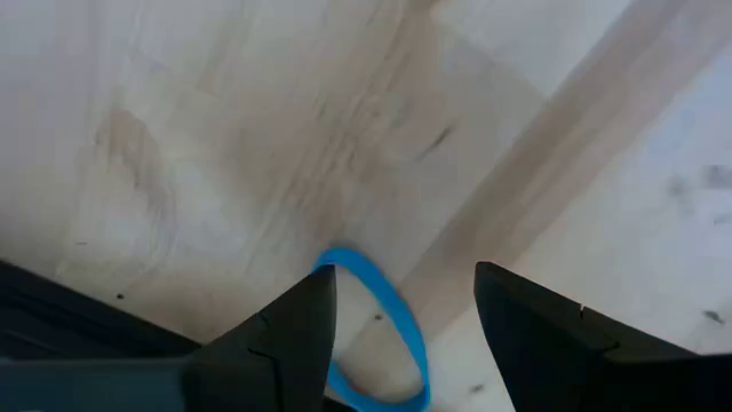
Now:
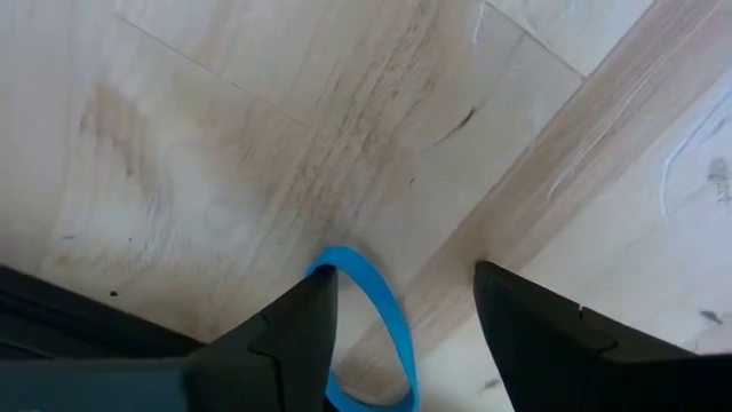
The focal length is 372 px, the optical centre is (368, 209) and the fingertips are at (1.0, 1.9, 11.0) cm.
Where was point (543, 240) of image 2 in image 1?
[528, 240]
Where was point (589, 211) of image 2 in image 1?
[569, 214]
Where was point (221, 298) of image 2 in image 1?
[221, 299]
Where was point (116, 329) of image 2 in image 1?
[121, 327]
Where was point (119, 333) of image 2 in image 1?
[124, 332]
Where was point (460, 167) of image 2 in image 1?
[439, 179]
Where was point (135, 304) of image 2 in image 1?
[140, 307]
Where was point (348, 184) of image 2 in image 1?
[336, 194]
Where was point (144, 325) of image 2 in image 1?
[149, 326]
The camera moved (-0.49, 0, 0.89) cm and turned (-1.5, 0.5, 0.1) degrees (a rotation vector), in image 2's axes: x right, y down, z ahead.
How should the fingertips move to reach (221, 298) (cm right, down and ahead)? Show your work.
In image 1: (221, 299)
Lens distortion: small
Corrected for the turn = (221, 299) rotated by (1.5, -0.5, -0.1) degrees = (218, 289)
Parallax in y = 289 - 298 = -9 px, too small to triangulate
Depth ~ 11.0 cm
Right of the camera = (x - centre x) * depth / focal length = (221 - 368) * 11.0 / 372 = -4.3 cm
Down from the camera = (y - centre y) * depth / focal length = (298 - 209) * 11.0 / 372 = 2.6 cm
Offset = (right, down, depth) - fingertips = (-4.3, 2.6, 11.0) - (1.0, 1.9, 11.0) = (-5.3, 0.7, 0.0) cm
If I closed now, would that point be between the fingertips? no
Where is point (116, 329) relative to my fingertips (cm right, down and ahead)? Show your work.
In image 1: (121, 327)
Lens distortion: small, but the point shifts too little to triangulate reliably
Depth ~ 10.7 cm
Right of the camera ~ -7.4 cm
Down from the camera ~ 3.5 cm
Offset = (right, down, depth) - fingertips = (-7.4, 3.5, 10.7) - (1.0, 1.9, 11.0) = (-8.4, 1.6, -0.3) cm
If I closed now, would that point be between the fingertips? no
